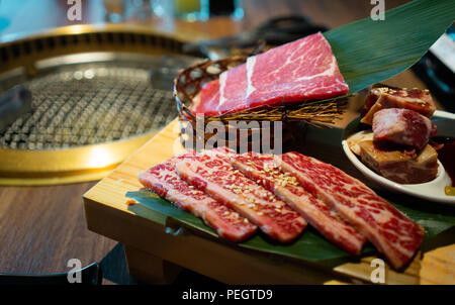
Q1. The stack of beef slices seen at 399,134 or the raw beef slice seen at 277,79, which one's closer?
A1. That's the stack of beef slices.

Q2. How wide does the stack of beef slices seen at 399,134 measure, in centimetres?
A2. It's about 6.3 centimetres across.

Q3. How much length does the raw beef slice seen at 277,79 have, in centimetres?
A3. I'd guess 12.7 centimetres.

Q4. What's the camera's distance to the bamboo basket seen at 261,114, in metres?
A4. Somewhere near 0.405 metres.

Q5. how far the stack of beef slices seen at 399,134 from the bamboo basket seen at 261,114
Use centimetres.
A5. About 10.5 centimetres apart.

